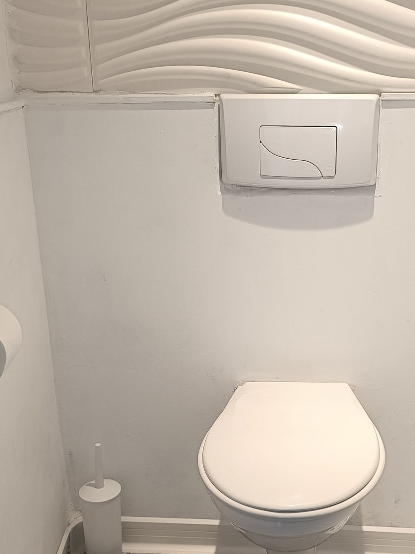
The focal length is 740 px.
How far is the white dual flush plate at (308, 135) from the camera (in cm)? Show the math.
Opposite edges: (219, 141), (378, 141)
Real size ~ 33.3 cm
Size in the image = 378 - 219 = 159 px
Depth = focal length * real size / size in the image = 740 * 33.3 / 159 = 155.0 cm
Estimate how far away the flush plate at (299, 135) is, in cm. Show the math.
Opposite edges: (219, 141), (378, 141)
Real size ~ 33.5 cm
Size in the image = 378 - 219 = 159 px
Depth = focal length * real size / size in the image = 740 * 33.5 / 159 = 155.9 cm
